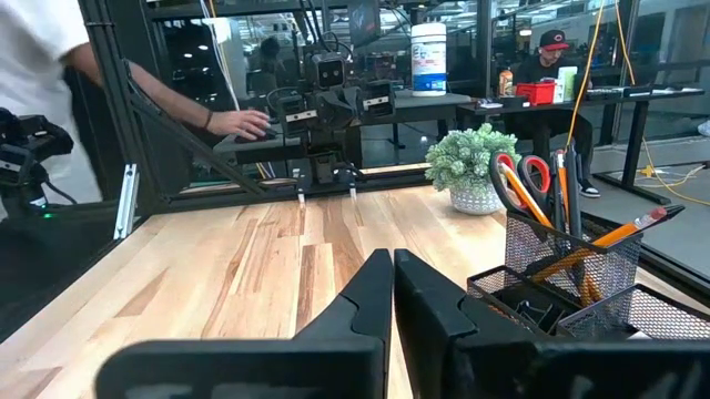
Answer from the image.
Is the spot at pixel x=643, y=57 nearer the camera than the spot at pixel x=21, y=283, or is it the reverse? Tell me briefly.
Answer:
Looks like the spot at pixel x=21, y=283.
Is the spot at pixel x=374, y=191 nearer the camera than the spot at pixel x=683, y=24, or is it the reverse? Tell me briefly.
Answer:
Looks like the spot at pixel x=374, y=191.
Is the spot at pixel x=190, y=338 nearer the camera than the spot at pixel x=655, y=182, or is it the reverse? Tell me briefly.
Answer:
Looks like the spot at pixel x=190, y=338.
Please estimate how far the spot at pixel x=190, y=338 lies from the spot at pixel x=580, y=89. Tell me briefly.
Answer:
Approximately 8.5 feet.
What distance is the spot at pixel x=580, y=89 from the camera at? Answer in a sentence.
Answer:
It's 7.4 feet away.
